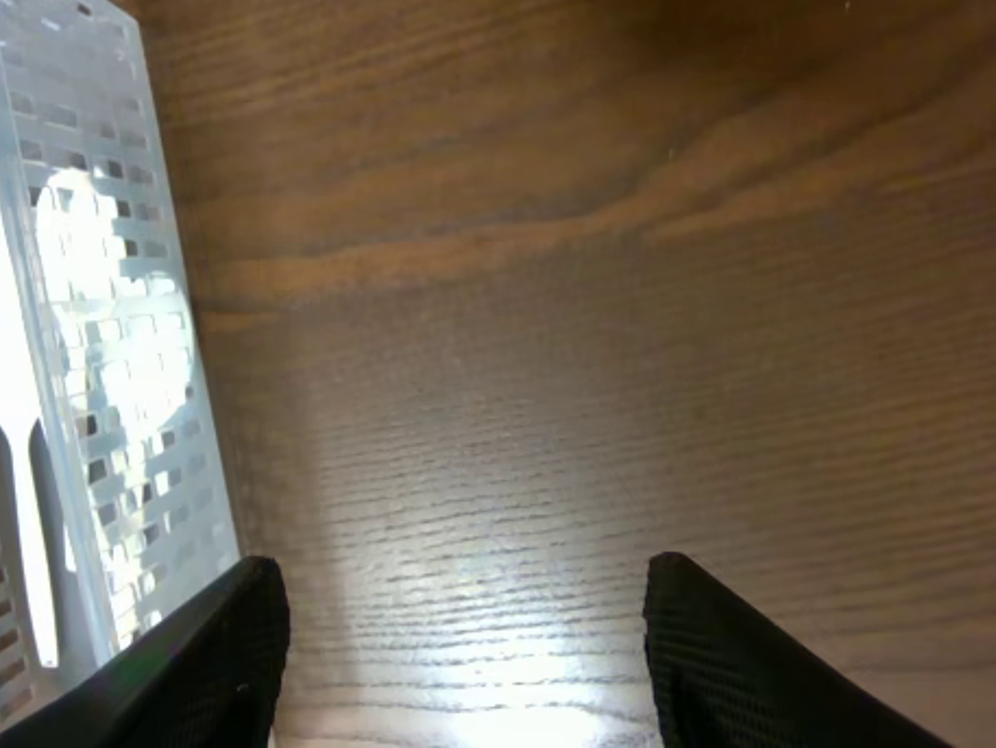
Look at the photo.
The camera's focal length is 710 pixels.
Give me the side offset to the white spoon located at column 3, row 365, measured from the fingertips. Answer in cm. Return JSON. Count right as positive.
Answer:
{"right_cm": -18.8}
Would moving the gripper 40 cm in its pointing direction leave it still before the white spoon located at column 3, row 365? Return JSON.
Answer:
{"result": false}
